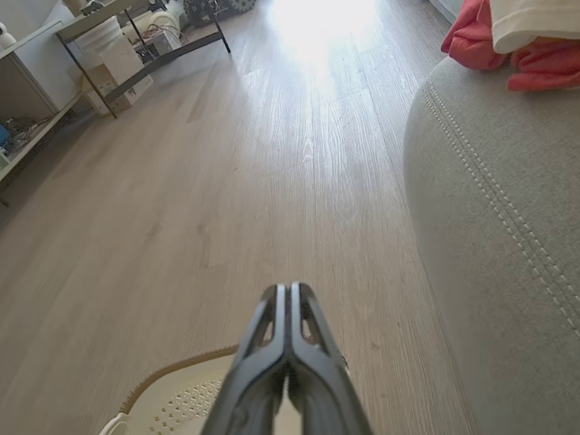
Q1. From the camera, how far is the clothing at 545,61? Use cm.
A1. 25.8 centimeters

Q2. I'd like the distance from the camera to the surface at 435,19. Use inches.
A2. 55.1 inches

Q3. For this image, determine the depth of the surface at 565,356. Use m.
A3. 0.182 meters

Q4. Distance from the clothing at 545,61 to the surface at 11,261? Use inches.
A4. 63.9 inches

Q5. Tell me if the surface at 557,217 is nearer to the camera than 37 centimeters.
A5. yep

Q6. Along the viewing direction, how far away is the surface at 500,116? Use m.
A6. 0.281 meters

